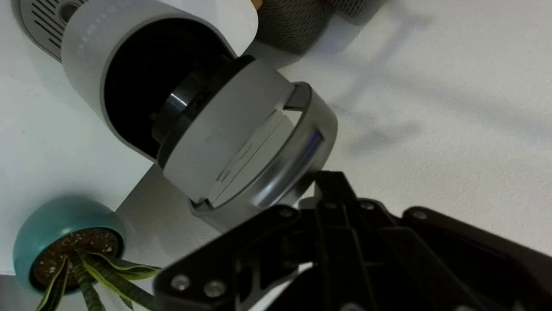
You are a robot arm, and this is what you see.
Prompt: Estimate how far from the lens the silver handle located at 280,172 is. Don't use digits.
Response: seventeen centimetres

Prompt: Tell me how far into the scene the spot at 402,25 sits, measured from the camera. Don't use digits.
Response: seventy-eight centimetres

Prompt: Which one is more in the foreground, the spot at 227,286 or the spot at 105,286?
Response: the spot at 227,286

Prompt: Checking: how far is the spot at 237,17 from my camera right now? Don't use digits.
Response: fifty-eight centimetres

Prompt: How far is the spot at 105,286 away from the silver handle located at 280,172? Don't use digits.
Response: forty-one centimetres

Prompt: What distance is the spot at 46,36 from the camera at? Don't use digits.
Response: thirty-nine centimetres

